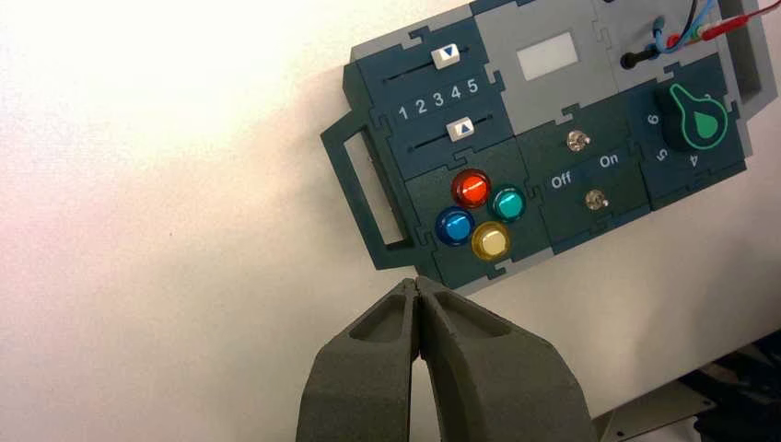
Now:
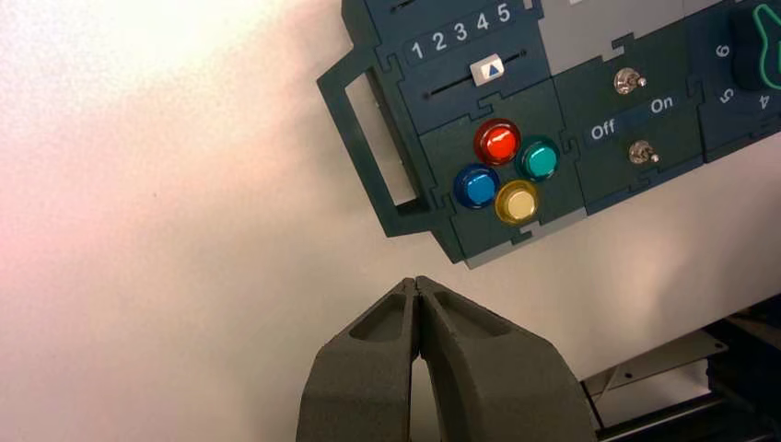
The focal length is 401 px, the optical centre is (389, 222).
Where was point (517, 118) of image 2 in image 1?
[487, 168]
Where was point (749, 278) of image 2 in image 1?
[718, 326]
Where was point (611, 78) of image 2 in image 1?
[564, 138]
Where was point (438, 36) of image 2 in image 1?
[420, 102]
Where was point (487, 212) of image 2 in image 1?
[465, 249]
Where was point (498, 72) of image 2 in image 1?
[469, 130]
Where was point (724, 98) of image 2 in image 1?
[660, 157]
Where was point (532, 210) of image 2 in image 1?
[505, 248]
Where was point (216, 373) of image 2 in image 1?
[209, 412]
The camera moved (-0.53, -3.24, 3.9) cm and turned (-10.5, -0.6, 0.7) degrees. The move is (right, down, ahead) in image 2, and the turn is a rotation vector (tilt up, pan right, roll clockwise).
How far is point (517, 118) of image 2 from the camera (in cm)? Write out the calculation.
In image 1: (487, 168)
Lens distortion: small
Without the rotation = (487, 168) rotated by (10.5, 0.6, -0.7) degrees = (495, 89)
Parallax in y = 89 - 118 = -29 px
Pixels from centre = 89 - 222 = -133 px
Depth = (focal length * move down - pixels from centre * move ahead) / parallax = (401 * (-3.24) - (-133) * 3.9) / (-29) = (-1299.24 - (-518.7)) / (-29) = -780.54 / (-29) = 26.9 cm
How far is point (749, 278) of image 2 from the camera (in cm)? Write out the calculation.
In image 1: (718, 326)
Lens distortion: small
Without the rotation = (718, 326) rotated by (10.5, 0.6, -0.7) degrees = (716, 247)
Parallax in x = 716 - 749 = -33 px
Pixels from centre = 716 - 389 = 327 px
Depth = (focal length * move right - pixels from centre * move ahead) / parallax = (401 * (-0.53) - 327 * 3.9) / (-33) = (-212.53 - 1275.3) / (-33) = -1487.83 / (-33) = 45.1 cm
